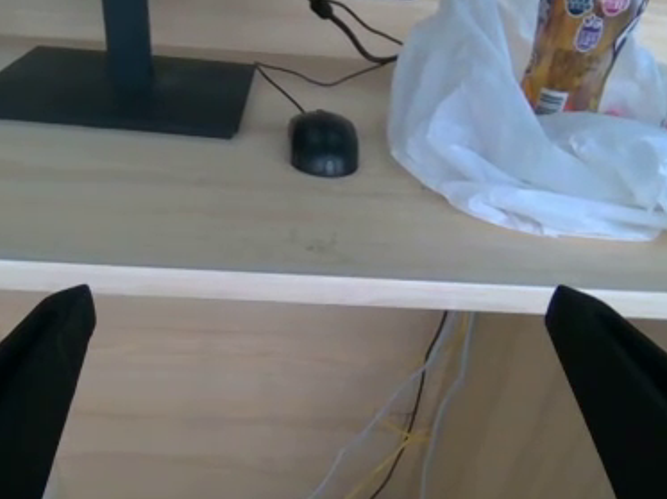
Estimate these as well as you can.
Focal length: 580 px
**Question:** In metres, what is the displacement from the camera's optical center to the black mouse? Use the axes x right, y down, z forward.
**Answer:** (0.033, -0.139, 0.413)

